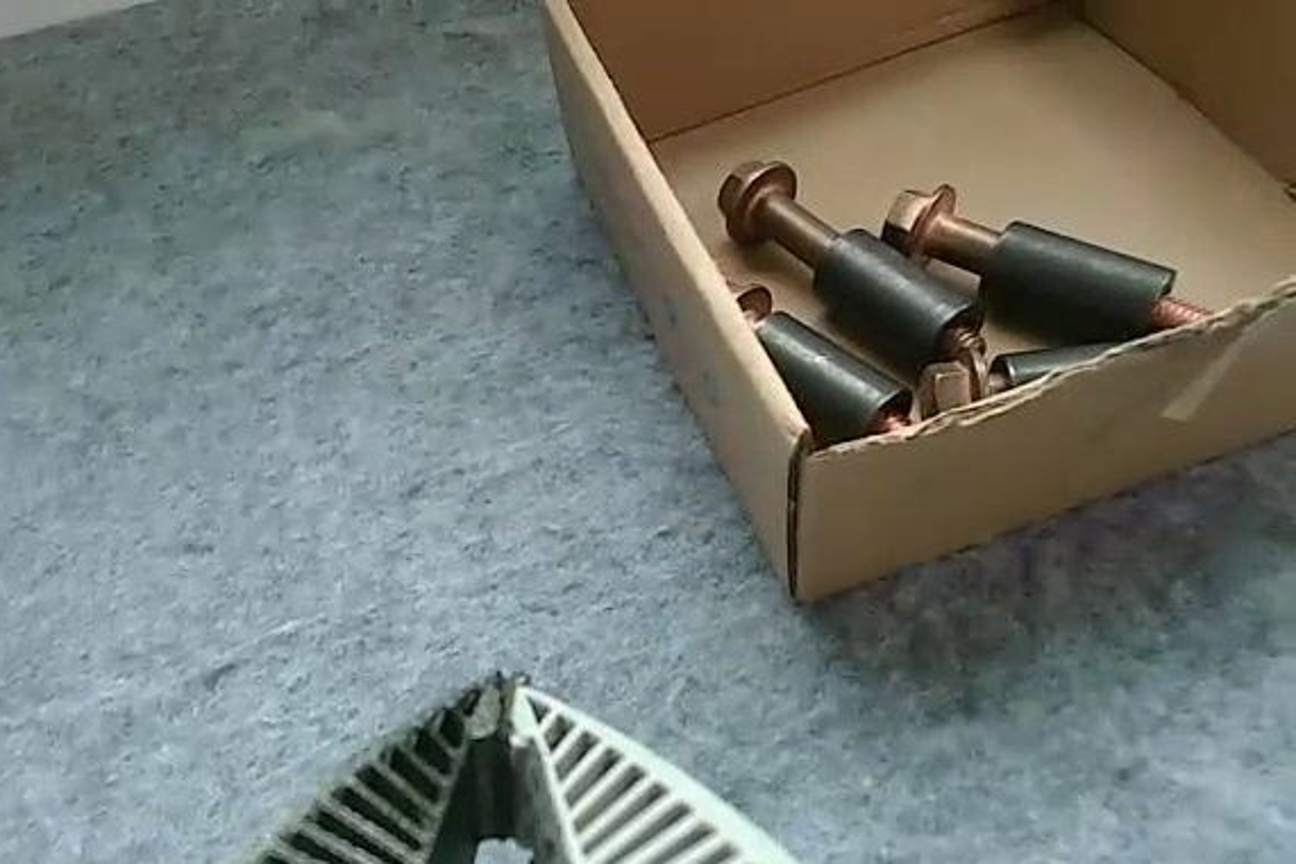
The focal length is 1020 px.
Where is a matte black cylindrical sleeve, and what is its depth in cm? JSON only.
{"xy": [1056, 284], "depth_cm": 21.3}
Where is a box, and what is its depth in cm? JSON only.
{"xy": [1126, 125], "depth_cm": 25.0}
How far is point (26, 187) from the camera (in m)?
0.334
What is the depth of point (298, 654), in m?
0.215
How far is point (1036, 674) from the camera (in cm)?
18.3
